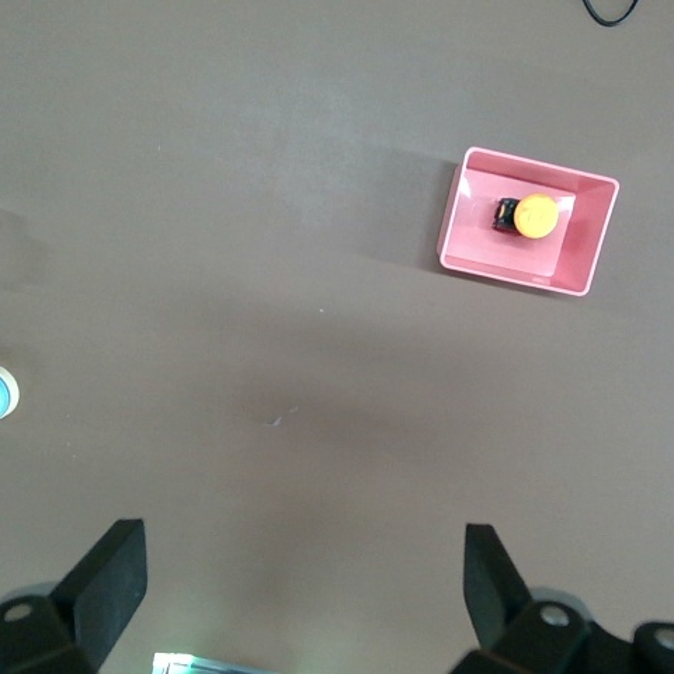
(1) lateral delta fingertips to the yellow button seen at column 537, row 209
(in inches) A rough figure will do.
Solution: 7 inches to the right
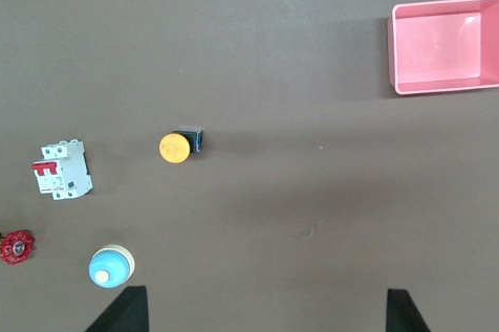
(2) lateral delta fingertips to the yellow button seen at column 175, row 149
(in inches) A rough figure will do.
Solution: 6 inches to the left
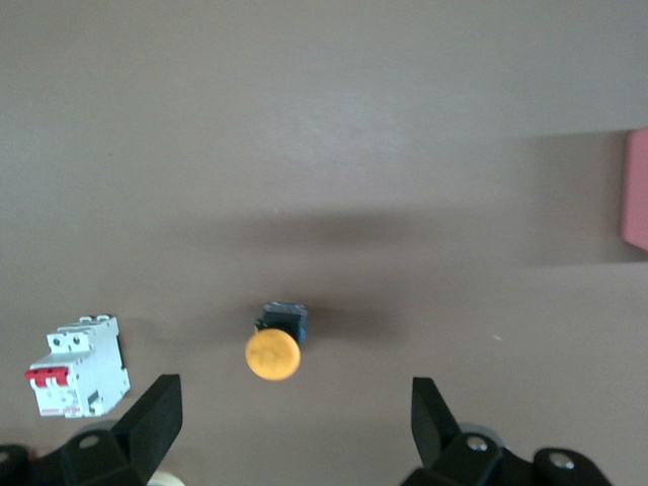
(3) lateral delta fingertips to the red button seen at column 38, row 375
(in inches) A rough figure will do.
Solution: 8 inches to the left
